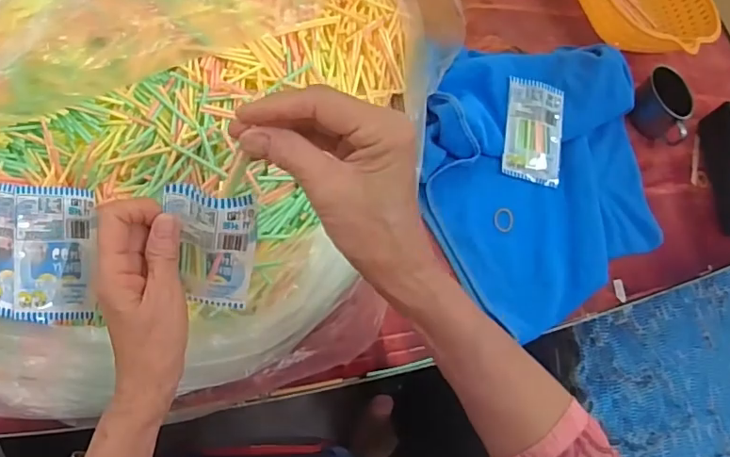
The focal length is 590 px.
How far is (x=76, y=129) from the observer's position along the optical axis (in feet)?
1.511

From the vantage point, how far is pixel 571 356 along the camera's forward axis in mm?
662

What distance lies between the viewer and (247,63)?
0.516 metres

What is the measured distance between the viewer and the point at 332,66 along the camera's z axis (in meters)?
0.537

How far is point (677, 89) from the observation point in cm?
60.7

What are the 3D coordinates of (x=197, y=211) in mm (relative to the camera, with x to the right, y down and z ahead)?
(-106, -11, 360)

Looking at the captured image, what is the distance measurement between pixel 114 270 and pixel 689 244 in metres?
0.617

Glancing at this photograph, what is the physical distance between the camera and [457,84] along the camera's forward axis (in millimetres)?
571

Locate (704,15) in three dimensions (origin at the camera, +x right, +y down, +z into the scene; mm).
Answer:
(501, -278, 679)

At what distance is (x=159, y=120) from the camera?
48.8cm

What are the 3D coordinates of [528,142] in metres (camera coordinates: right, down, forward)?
(0.172, -0.085, 0.582)

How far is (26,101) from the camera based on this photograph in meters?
0.419

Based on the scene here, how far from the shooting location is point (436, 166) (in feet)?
1.802
